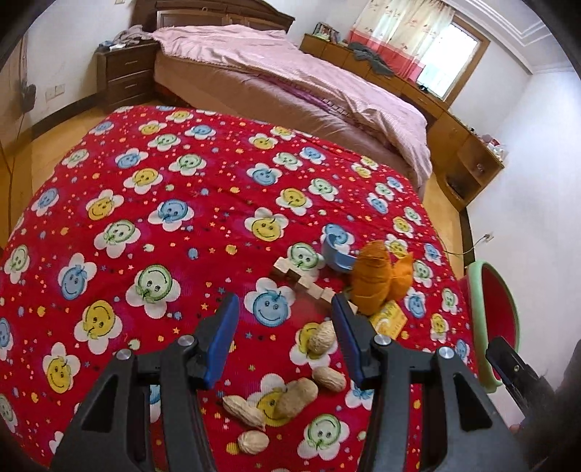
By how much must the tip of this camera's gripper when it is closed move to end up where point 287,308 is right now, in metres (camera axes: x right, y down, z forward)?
(0.000, 0.016, 0.032)

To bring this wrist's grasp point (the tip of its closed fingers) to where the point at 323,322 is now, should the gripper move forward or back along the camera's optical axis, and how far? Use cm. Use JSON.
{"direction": "forward", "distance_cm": 2.7}

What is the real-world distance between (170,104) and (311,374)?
5.557 ft

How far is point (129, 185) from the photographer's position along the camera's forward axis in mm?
176

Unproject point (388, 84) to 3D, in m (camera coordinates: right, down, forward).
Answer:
(1.348, -2.096, 2.230)

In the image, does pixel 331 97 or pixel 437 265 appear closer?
pixel 437 265

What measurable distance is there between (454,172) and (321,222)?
2.821 metres

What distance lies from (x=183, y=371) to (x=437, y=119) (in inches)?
129.34

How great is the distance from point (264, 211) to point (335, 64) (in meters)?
3.398

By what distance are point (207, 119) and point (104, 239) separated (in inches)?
9.18

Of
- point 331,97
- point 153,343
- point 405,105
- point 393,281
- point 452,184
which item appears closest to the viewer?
point 153,343

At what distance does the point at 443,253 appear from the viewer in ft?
0.931

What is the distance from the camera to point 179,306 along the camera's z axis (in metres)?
0.136

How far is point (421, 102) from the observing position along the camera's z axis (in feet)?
7.006

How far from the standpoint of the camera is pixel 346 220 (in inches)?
9.68

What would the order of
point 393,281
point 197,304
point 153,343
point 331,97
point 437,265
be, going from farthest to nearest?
1. point 331,97
2. point 437,265
3. point 393,281
4. point 197,304
5. point 153,343

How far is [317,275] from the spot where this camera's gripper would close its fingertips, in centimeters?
6.3

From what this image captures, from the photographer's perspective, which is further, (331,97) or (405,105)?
(405,105)

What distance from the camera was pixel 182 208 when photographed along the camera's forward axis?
18.3 centimetres

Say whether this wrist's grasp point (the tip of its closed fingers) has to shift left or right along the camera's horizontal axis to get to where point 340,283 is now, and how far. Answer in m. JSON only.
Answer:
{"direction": "right", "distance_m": 0.047}

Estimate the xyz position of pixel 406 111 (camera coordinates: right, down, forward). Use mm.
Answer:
(907, -979, 1318)

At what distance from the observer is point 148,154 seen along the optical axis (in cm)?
20.8

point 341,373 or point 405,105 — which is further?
point 405,105

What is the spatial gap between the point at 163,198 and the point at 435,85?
3785mm

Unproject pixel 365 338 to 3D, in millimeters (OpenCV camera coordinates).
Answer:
(31, 40, 80)

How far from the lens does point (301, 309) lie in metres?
0.166

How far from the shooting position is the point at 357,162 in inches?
13.56
